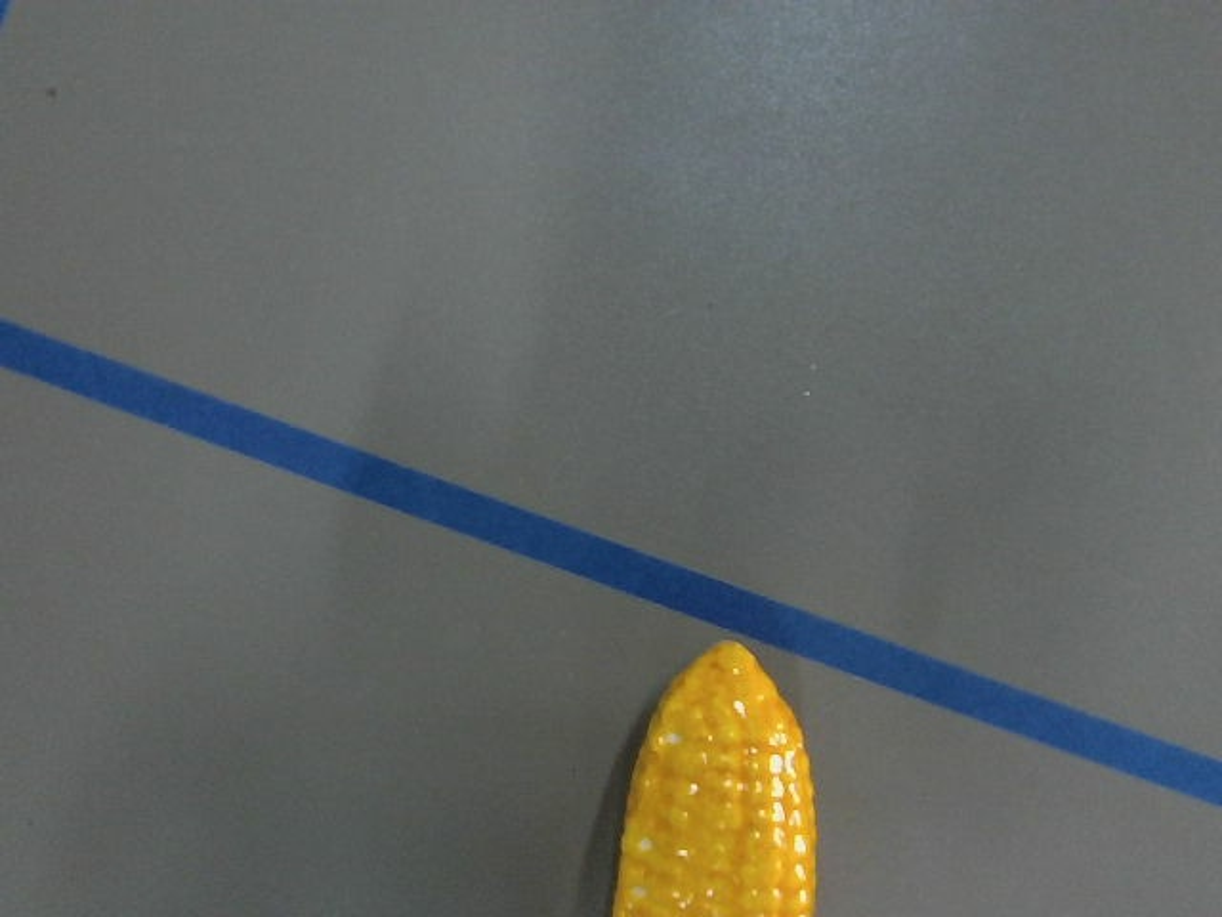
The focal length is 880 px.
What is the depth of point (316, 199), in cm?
19.5
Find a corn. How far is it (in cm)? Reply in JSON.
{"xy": [718, 822], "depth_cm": 16.5}
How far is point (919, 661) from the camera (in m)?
0.201
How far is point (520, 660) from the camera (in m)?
0.199
